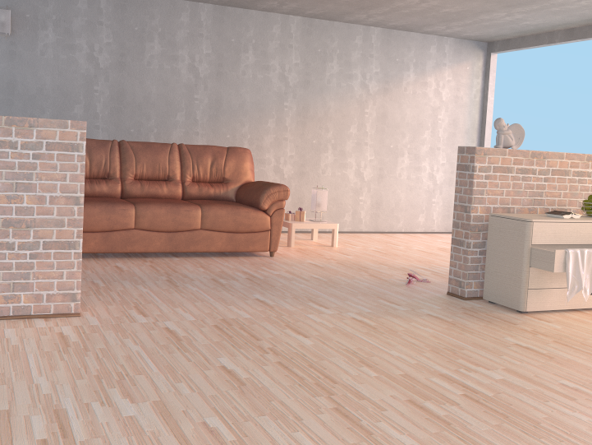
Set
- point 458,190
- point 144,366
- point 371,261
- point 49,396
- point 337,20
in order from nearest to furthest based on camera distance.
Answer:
point 49,396
point 144,366
point 458,190
point 371,261
point 337,20

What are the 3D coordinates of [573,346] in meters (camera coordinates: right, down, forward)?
(1.49, 0.67, 3.92)

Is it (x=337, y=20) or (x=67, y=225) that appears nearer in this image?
(x=67, y=225)

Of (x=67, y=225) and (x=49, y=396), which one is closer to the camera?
(x=49, y=396)

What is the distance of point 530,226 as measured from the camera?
462 cm

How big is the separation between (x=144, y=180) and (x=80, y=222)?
9.20 feet

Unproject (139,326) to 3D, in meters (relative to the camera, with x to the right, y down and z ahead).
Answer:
(-0.82, 0.54, 3.85)

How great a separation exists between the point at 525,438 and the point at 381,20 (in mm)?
6367

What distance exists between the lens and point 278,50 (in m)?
8.15

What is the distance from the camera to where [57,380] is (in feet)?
9.63

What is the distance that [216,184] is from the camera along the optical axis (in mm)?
6918

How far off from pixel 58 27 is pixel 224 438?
19.1ft

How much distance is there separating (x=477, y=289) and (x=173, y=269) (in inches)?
89.4

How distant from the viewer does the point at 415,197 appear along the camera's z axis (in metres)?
9.10

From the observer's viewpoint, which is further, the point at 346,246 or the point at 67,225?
the point at 346,246

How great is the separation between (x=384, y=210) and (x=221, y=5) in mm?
3110

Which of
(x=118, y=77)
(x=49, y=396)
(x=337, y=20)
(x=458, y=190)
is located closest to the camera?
(x=49, y=396)

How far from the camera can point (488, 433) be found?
8.59 ft

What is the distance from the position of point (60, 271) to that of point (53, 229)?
234 mm

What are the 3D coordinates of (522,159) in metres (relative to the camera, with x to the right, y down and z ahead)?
(1.60, -0.44, 5.11)

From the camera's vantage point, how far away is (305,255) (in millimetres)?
6735

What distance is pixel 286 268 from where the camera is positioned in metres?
5.94

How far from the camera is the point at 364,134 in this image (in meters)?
8.71
